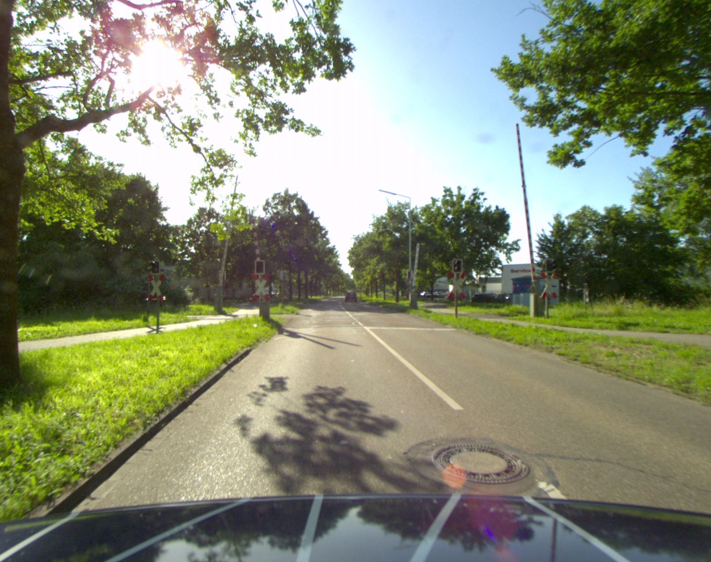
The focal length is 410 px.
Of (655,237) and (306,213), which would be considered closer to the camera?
(655,237)

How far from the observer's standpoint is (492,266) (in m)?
49.1

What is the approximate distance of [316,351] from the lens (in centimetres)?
1049

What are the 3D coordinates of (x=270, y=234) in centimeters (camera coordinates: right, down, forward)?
(-1041, -547, 4744)

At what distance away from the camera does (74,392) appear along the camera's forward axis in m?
5.51

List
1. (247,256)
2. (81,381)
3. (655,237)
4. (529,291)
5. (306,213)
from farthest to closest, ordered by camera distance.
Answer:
(247,256)
(306,213)
(655,237)
(529,291)
(81,381)

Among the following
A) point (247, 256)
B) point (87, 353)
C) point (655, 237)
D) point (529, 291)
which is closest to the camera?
point (87, 353)

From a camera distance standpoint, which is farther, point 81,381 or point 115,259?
point 115,259

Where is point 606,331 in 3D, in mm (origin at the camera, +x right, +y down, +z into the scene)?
(8892, 1827, 15426)

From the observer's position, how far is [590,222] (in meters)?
40.3

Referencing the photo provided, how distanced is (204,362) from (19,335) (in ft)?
28.6

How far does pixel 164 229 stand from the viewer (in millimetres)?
38139

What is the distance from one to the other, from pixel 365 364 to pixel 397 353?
152cm

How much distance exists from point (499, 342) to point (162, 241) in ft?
115

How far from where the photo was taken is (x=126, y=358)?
8263mm

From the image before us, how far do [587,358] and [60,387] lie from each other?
1021 centimetres

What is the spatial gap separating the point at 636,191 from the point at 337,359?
7.41 metres

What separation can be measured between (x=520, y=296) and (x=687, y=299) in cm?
1418

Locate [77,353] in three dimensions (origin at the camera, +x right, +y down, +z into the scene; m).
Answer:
(-6.51, 1.69, 8.84)

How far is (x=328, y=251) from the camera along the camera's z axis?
207 feet

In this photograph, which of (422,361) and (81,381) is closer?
(81,381)

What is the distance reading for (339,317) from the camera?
21346mm

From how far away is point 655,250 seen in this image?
35.6 m
